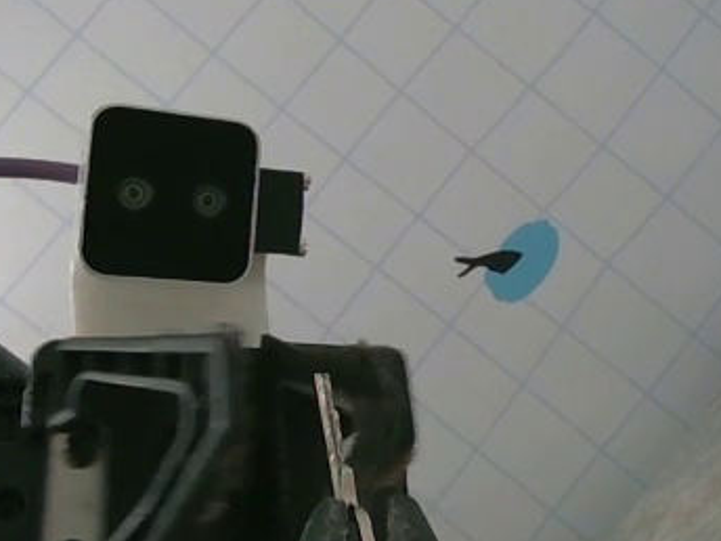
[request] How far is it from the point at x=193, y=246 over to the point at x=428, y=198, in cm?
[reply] roughly 54.5 centimeters
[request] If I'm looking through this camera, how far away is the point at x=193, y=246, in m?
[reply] roughly 0.203 meters
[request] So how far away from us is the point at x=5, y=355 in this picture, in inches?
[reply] roughly 10.4 inches
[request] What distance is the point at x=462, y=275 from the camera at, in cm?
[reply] roughly 73.7 centimeters
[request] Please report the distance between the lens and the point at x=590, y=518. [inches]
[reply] roughly 29.3 inches
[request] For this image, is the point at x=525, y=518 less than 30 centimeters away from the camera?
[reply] no
